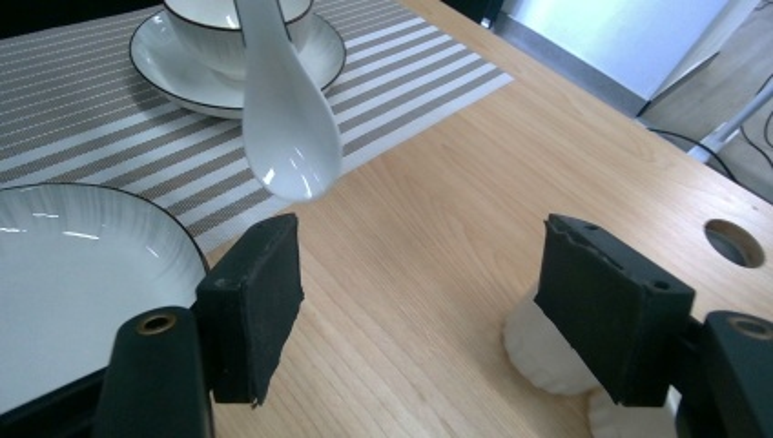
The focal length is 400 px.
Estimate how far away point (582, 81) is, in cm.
164.5
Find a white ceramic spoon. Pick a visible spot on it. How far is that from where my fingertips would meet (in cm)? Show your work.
Where the fingertips would meet: pixel (416, 240), depth ≈ 11.2 cm
White ceramic spoon: pixel (288, 123), depth ≈ 16.9 cm
Ahead = object depth − fingertip depth = 16.9 − 11.2 = 5.7 cm
Right of the fingertips ≈ -5.0 cm
Down from the fingertips ≈ -4.7 cm
Total distance = √(ahead² + right² + down²) = √(5.7² + (-5.0)² + (-4.7)²) = 8.9 cm
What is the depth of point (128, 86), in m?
0.337
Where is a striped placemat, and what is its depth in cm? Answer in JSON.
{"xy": [92, 130], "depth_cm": 30.2}
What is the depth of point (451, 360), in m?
0.237
